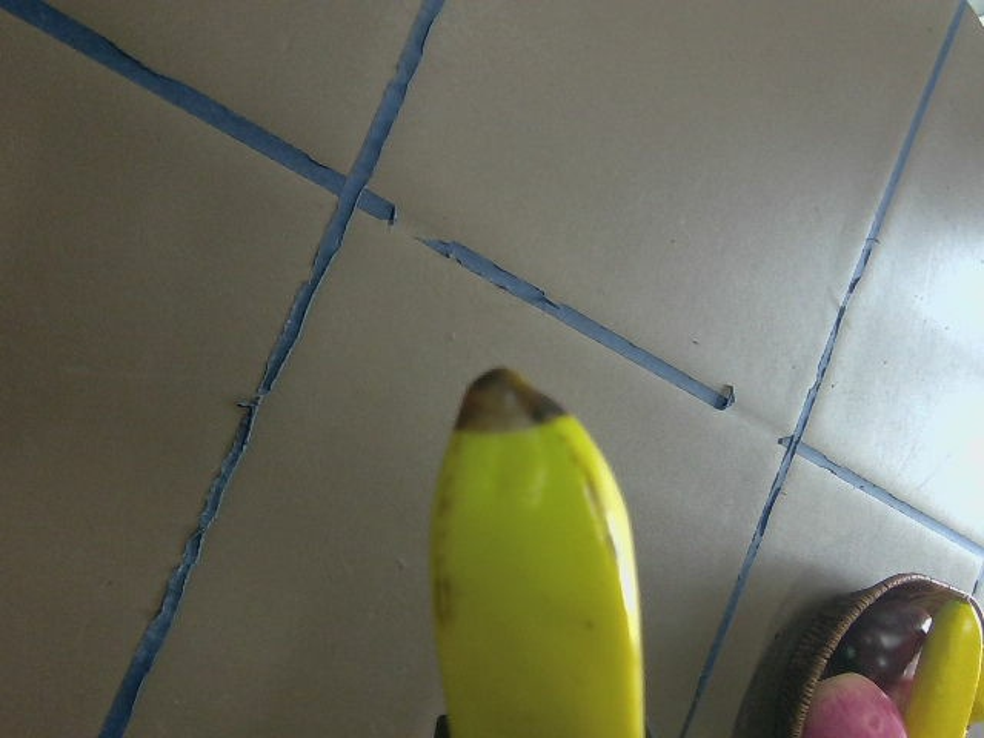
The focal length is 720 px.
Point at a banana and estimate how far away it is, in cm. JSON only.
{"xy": [531, 534], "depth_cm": 12.5}
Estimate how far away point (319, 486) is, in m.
0.352
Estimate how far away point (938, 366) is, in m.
0.650
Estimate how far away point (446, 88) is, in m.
0.356
